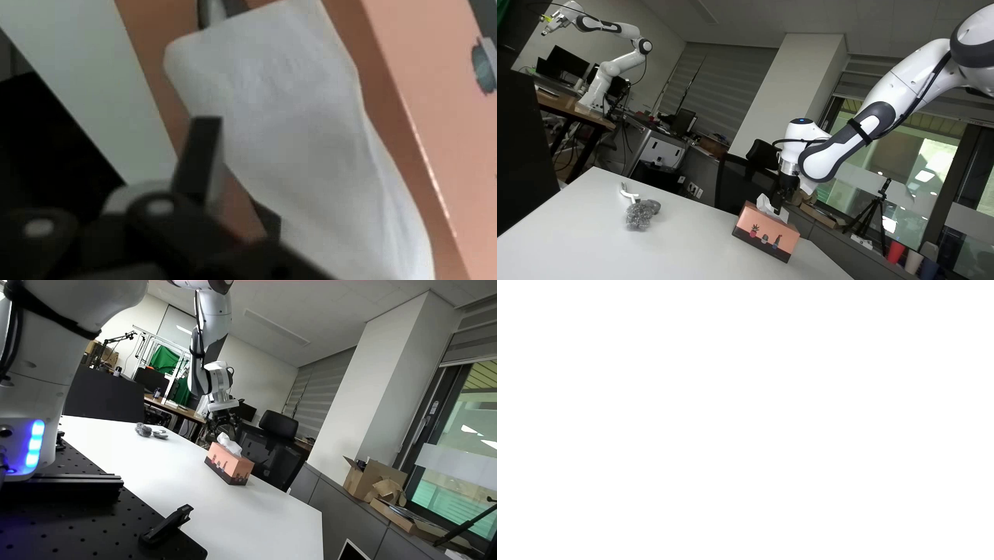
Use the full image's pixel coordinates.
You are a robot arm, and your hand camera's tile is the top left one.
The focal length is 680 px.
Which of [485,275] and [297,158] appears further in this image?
[485,275]

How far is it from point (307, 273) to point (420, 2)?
7.18 inches

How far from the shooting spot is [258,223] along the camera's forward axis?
27.7 centimetres

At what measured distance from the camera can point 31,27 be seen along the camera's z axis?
1.760 ft

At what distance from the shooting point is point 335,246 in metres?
0.201

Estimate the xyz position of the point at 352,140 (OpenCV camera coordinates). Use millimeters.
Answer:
(32, 0, 207)

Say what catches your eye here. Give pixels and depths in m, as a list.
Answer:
- tissue box (405, 39): 0.238 m

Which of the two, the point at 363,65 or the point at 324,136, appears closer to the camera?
the point at 324,136

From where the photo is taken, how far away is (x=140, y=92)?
484 millimetres

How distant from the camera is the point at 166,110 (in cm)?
29.6

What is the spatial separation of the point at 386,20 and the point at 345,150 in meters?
0.054

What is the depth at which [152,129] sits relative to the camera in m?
0.492

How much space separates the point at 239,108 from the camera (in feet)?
0.687

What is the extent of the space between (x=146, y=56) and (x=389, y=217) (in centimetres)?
13.9

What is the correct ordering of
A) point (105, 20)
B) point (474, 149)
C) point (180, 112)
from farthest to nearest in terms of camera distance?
point (105, 20) → point (180, 112) → point (474, 149)

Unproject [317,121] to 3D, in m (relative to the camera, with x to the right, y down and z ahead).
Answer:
(0.021, -0.006, 0.208)

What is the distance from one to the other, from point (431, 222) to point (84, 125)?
35.7 centimetres

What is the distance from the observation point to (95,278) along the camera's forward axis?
114mm
